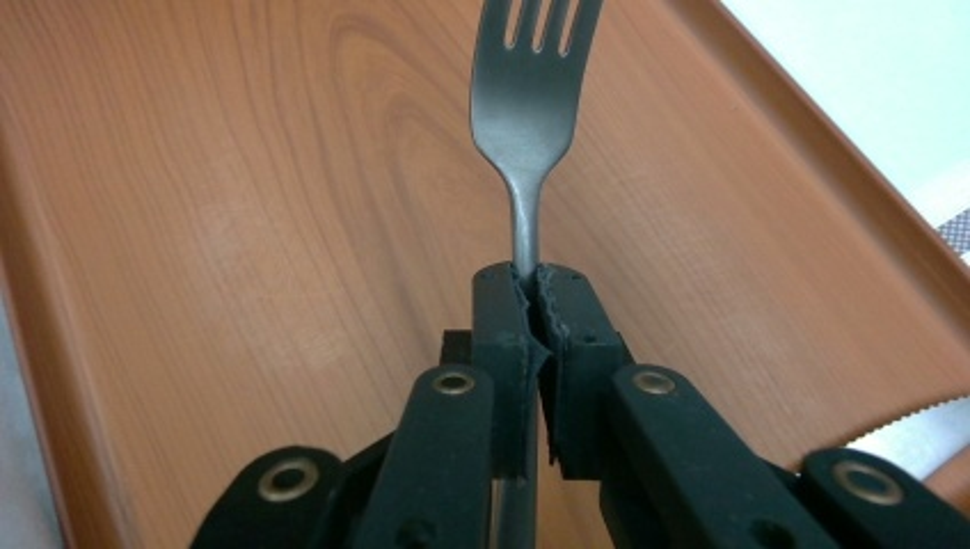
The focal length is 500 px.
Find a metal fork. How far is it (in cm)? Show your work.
Position in the image: (529, 104)
Edge pixels: (472, 121), (571, 142)
Span in pixels = √((571 - 472)² + (142 - 121)²) = 101 px
Actual span ≈ 2.3 cm
Depth = focal length × actual span / span in pixels = 500 × 2.3 / 101 = 11.4 cm
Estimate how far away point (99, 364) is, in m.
0.162
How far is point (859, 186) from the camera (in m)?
0.164
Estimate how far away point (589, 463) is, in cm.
7.8
